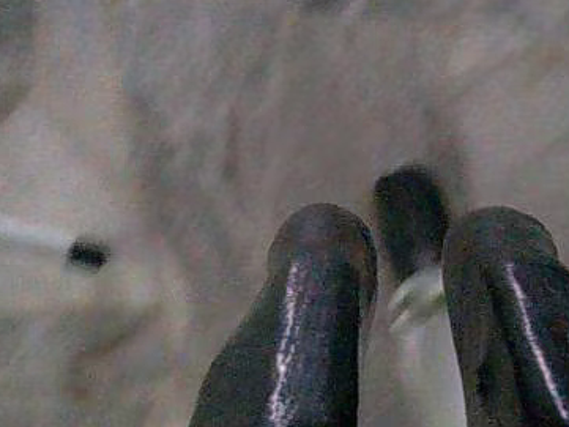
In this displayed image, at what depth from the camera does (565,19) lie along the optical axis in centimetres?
57.9

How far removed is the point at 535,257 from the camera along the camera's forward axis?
0.238 ft

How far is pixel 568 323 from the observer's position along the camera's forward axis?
0.063 meters

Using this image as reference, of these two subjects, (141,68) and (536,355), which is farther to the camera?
(141,68)

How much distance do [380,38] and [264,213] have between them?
204 mm

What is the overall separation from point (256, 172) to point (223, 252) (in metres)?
0.086

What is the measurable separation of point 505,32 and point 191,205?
34.9cm

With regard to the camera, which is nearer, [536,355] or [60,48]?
[536,355]

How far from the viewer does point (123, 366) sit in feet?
2.194

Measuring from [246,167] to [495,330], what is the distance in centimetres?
57.7

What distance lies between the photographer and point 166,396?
0.662 metres

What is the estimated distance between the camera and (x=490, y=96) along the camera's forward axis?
1.947ft

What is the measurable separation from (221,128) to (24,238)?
0.722 feet

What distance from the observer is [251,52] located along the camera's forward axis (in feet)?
2.074

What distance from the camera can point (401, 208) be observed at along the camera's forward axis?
23.15 inches

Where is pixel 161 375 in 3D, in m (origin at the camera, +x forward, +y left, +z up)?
(0.662, 0.121, -0.162)

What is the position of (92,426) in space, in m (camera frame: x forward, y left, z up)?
(0.677, 0.191, -0.214)

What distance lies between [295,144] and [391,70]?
0.386ft

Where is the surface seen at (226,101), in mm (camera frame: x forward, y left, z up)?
(639, 56, 110)

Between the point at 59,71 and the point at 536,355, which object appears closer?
the point at 536,355

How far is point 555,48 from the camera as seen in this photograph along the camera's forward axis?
581 millimetres
